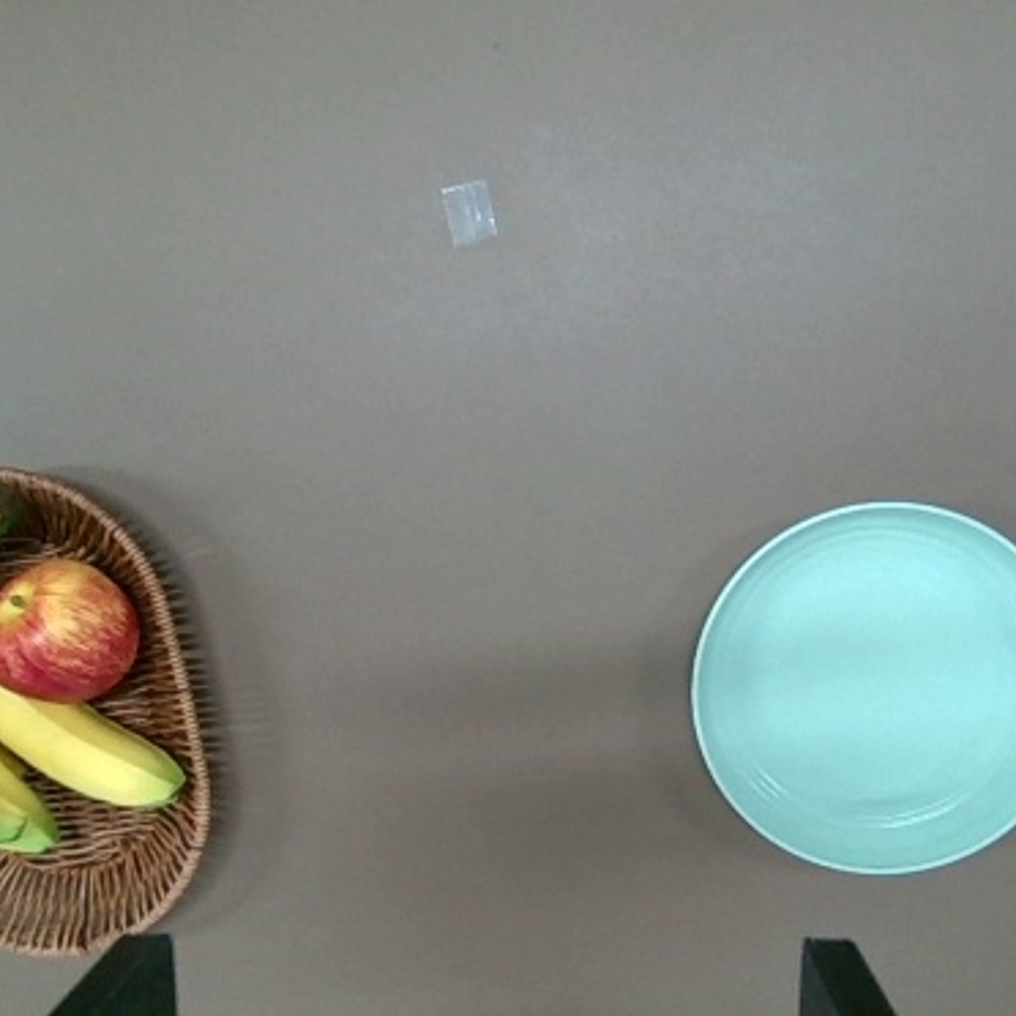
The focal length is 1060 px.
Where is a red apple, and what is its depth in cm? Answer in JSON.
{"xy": [61, 629], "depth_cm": 52.7}
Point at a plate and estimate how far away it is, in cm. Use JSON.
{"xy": [886, 659], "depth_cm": 56.2}
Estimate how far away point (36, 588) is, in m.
0.533
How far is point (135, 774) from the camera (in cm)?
56.1
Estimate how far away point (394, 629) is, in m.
0.587
